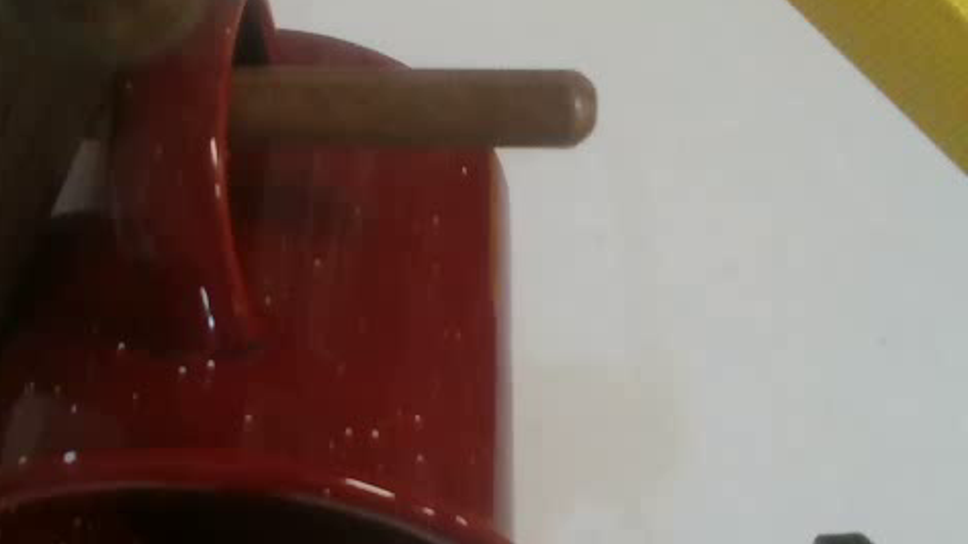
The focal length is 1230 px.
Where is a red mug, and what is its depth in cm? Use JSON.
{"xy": [246, 414], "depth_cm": 15.8}
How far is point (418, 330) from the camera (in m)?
0.18
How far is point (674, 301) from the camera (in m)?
0.36
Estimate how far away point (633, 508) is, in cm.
32.8
